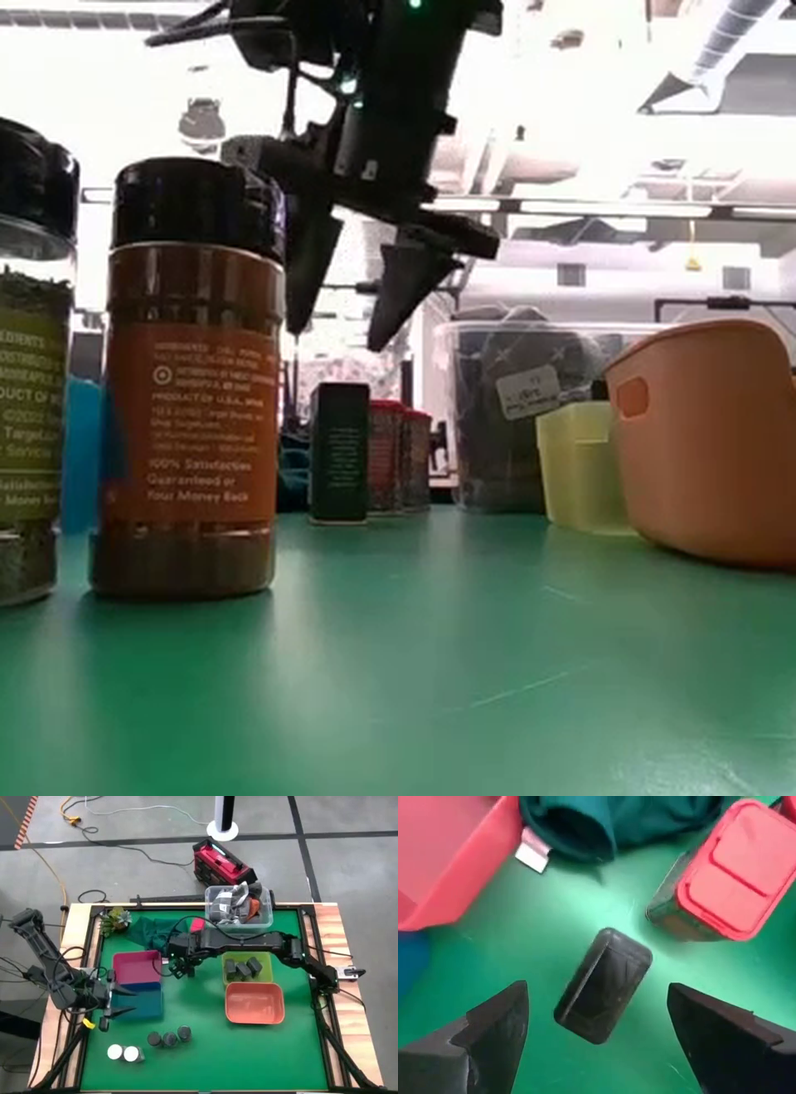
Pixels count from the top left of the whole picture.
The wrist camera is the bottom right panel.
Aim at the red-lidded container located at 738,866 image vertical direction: Up
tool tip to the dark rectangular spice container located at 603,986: 1.1 in
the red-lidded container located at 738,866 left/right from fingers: Right: 2.8 in
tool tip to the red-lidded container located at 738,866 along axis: 1.8 in
